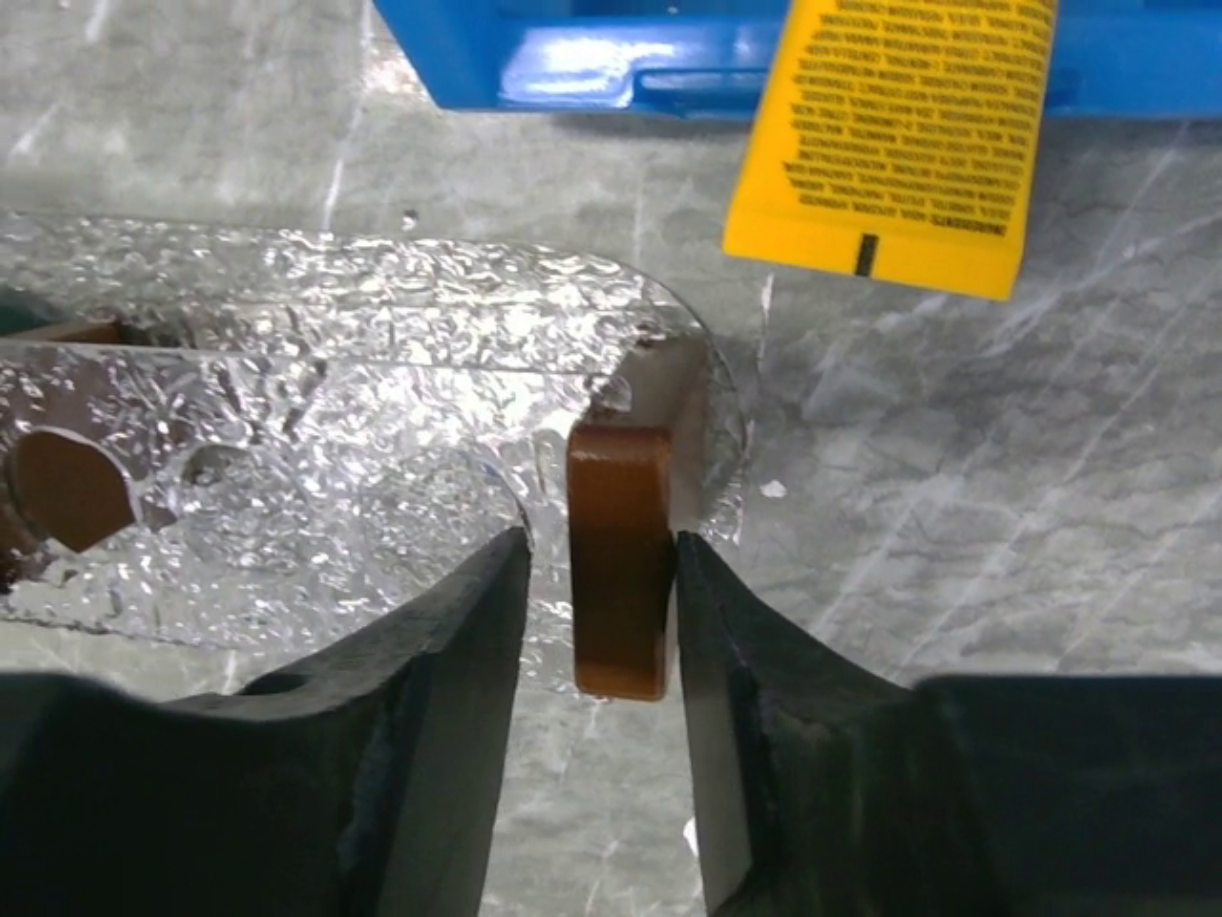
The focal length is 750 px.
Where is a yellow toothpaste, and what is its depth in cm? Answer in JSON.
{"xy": [888, 167], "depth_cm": 11.6}
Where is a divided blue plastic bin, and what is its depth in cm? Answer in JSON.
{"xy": [690, 58], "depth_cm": 13.2}
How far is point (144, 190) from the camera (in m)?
0.221
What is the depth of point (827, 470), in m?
0.213
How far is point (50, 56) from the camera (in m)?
0.211
